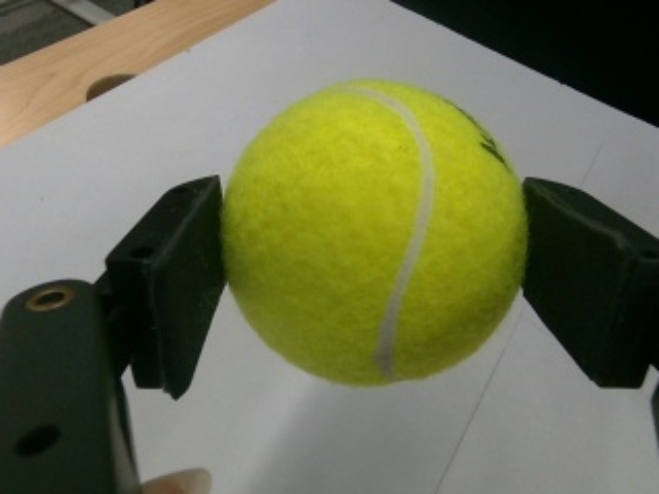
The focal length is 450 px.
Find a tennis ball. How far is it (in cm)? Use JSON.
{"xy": [373, 233], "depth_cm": 6.6}
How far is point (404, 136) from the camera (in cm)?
6.9
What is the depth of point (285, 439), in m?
0.192
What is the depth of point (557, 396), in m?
0.222
